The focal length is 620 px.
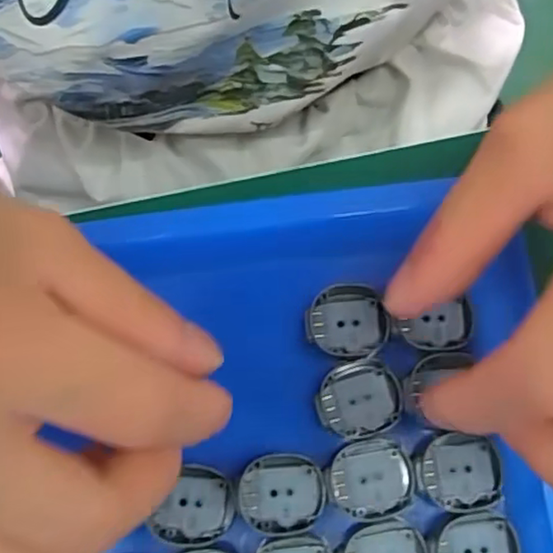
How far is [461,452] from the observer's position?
20.2cm

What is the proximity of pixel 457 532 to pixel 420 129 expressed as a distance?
0.746 feet

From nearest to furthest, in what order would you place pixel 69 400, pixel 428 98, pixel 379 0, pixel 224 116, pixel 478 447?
pixel 69 400
pixel 478 447
pixel 379 0
pixel 224 116
pixel 428 98

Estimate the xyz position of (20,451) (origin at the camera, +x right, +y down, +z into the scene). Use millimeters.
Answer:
(-55, 38, 136)

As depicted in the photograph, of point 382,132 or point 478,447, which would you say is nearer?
point 478,447

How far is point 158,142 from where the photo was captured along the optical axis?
358 mm

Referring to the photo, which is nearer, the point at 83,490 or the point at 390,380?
the point at 83,490

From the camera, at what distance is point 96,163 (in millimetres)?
365

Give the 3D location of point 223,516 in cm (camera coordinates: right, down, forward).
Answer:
(-1.7, 7.8, 19.9)

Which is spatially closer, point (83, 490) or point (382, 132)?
point (83, 490)

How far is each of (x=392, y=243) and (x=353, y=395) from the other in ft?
0.174

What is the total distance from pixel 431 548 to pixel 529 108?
0.134 meters

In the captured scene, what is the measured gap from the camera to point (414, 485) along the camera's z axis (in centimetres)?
19.8

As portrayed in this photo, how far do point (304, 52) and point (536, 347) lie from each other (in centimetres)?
19.2

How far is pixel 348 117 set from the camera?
0.347 metres

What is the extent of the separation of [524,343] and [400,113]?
0.231 meters

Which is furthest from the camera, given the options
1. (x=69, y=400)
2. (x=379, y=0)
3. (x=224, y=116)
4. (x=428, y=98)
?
(x=428, y=98)

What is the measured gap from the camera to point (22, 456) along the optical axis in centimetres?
13.6

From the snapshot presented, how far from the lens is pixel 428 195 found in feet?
0.666

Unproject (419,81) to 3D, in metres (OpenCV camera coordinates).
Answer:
(0.079, -0.106, 0.348)

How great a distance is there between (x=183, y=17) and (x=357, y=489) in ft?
0.622

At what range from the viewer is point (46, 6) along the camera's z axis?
0.822ft

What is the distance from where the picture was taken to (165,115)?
0.313 metres
